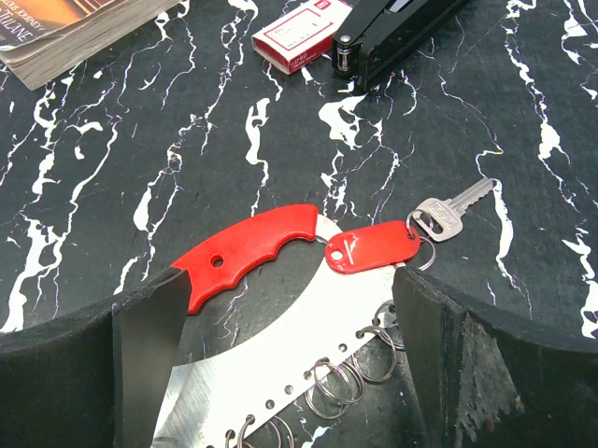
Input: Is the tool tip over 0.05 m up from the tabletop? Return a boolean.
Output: false
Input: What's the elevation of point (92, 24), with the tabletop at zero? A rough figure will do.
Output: It's 0.02 m up.
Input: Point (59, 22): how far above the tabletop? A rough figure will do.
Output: Its height is 0.02 m.
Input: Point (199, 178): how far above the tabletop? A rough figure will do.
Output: Its height is 0.00 m.
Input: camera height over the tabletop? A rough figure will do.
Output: The camera is at 0.18 m.
